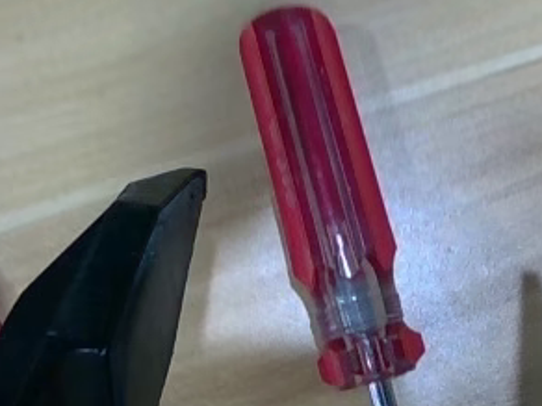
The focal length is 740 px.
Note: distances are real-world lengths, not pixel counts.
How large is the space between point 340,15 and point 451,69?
0.103ft

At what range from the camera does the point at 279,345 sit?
16.8 centimetres

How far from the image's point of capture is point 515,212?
167 millimetres

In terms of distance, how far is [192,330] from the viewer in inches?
6.75

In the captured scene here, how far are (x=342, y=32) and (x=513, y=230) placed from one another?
0.213 feet

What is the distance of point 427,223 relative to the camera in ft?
0.555

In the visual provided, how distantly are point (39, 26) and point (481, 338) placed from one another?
133 mm

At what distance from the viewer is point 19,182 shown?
0.185 meters

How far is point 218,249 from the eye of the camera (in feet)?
0.573

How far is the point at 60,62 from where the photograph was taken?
0.191 meters

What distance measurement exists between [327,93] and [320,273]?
0.128ft

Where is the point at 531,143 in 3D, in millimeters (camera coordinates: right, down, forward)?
(62, -14, 170)

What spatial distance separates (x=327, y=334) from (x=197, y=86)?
0.071m

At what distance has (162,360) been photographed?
11.1 centimetres

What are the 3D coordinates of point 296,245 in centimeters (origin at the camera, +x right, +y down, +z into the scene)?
(0.5, 0.9, 15.8)

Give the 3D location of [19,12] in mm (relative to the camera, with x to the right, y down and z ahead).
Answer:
(-64, -49, 196)

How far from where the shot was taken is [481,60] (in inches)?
6.94

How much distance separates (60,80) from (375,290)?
9.6cm
